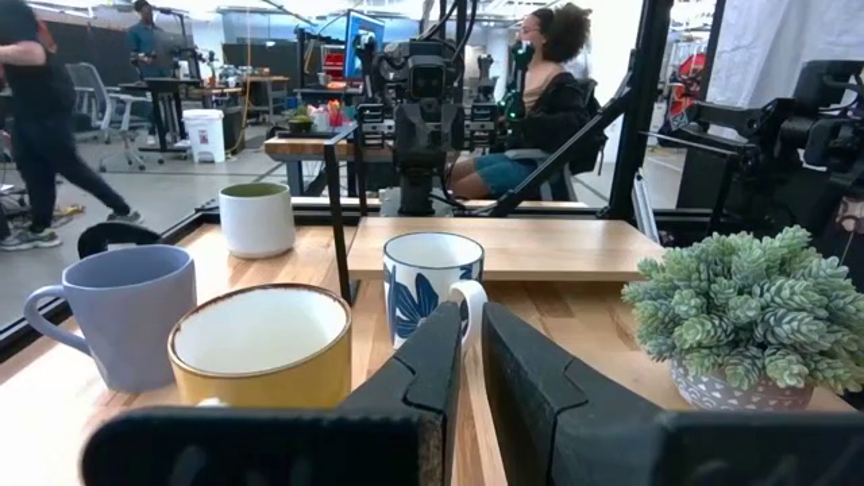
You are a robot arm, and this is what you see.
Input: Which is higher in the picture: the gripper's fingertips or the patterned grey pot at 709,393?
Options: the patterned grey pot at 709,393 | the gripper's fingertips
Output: the gripper's fingertips
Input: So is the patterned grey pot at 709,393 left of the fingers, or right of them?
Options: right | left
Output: right
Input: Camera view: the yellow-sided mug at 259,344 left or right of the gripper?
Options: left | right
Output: left
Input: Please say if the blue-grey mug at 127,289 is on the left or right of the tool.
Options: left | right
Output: left
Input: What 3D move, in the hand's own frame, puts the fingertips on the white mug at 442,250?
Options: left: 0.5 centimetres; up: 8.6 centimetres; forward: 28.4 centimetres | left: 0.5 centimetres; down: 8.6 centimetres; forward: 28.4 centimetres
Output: left: 0.5 centimetres; down: 8.6 centimetres; forward: 28.4 centimetres
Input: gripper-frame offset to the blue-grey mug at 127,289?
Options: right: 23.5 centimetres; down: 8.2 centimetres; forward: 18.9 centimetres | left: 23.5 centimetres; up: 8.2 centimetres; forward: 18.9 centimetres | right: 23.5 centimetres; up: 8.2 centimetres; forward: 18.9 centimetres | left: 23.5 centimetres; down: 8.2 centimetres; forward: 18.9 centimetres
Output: left: 23.5 centimetres; down: 8.2 centimetres; forward: 18.9 centimetres
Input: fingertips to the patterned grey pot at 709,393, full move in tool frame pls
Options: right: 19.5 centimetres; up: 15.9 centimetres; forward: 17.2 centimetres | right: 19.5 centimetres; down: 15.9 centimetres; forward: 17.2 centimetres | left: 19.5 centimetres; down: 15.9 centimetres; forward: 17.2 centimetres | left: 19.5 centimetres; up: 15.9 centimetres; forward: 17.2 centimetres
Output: right: 19.5 centimetres; down: 15.9 centimetres; forward: 17.2 centimetres
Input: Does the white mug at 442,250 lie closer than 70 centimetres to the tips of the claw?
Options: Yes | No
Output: Yes
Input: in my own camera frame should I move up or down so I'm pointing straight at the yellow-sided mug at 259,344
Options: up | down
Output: down
